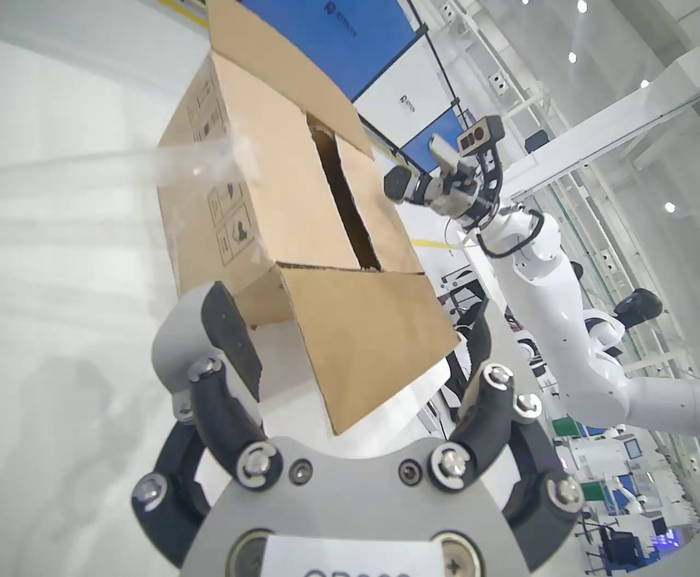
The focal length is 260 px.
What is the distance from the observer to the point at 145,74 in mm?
1070

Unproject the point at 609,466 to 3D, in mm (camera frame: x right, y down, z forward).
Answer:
(4719, 3336, 4385)

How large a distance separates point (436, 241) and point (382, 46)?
2413 millimetres

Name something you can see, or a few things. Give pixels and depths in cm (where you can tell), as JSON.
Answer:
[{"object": "cardboard box", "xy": [284, 180], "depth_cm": 24.4}, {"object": "white label", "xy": [350, 558]}, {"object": "white wall panel", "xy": [407, 100], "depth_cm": 315.2}]

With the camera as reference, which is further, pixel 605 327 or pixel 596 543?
pixel 596 543

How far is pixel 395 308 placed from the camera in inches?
11.94

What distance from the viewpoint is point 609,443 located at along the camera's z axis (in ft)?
14.713

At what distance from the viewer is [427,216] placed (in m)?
4.244

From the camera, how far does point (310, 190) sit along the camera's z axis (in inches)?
10.73

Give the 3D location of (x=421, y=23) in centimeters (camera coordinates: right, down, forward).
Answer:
(59.7, -247.7, 227.0)

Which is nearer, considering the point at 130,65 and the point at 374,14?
the point at 130,65

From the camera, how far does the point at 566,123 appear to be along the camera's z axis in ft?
21.658

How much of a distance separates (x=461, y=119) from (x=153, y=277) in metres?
4.876

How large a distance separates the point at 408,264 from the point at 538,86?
974.5 centimetres

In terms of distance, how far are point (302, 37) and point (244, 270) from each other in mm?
2756

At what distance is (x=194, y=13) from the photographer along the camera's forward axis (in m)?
1.523

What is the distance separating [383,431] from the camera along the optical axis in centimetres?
45.1
